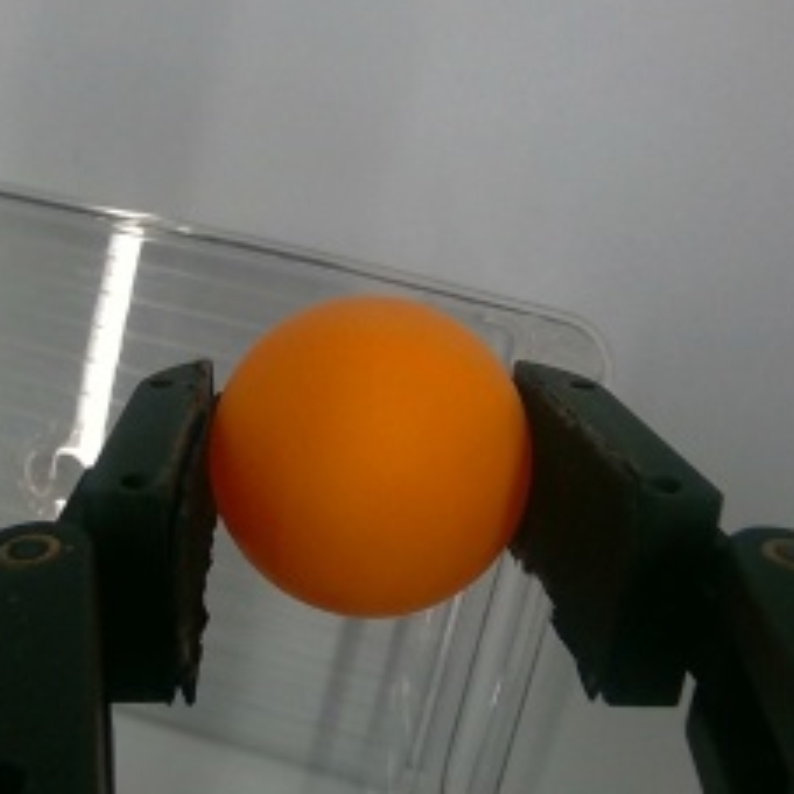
Operator: will need to grip the orange ball, how wide is it
In millimeters, please. No need to be exact. Tell me briefly.
Robot: Roughly 36 mm.
Operator: Range to the orange ball in millimeters? No need to be exact. Tell me briefly.
Robot: Somewhere near 78 mm.
